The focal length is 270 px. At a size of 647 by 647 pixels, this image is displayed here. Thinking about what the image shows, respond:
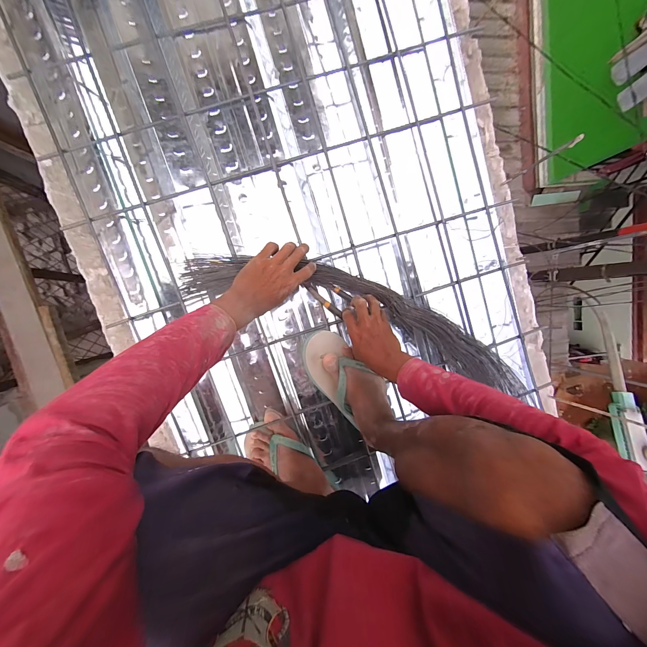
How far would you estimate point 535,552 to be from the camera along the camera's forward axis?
0.153 meters

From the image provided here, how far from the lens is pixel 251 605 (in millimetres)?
219

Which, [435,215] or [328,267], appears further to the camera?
[435,215]

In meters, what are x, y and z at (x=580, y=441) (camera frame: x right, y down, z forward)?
(0.259, 0.118, 0.274)

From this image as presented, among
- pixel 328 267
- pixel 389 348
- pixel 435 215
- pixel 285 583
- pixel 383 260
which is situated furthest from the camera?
pixel 383 260

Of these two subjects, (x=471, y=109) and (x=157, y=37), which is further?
(x=471, y=109)

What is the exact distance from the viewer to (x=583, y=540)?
0.148 meters

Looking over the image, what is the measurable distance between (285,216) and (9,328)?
179.3 centimetres

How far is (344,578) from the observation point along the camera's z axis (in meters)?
0.229

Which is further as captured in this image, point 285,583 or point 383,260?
point 383,260

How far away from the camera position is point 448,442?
10.63 inches

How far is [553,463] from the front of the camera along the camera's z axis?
0.626ft

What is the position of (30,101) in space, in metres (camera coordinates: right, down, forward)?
(-0.560, -0.425, 0.520)

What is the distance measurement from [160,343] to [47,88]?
2.055 ft

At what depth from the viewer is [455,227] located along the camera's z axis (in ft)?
1.902

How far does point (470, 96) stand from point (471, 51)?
4.39 inches

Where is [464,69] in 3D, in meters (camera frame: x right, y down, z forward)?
(0.316, -0.569, 0.610)

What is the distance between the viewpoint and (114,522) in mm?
183

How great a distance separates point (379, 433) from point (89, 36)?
38.38 inches

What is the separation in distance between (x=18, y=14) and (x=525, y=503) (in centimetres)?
101.7

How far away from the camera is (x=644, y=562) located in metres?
0.153

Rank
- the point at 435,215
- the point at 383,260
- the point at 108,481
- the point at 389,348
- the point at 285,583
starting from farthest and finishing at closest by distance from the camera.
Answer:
the point at 383,260, the point at 435,215, the point at 389,348, the point at 285,583, the point at 108,481

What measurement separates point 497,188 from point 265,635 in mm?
857
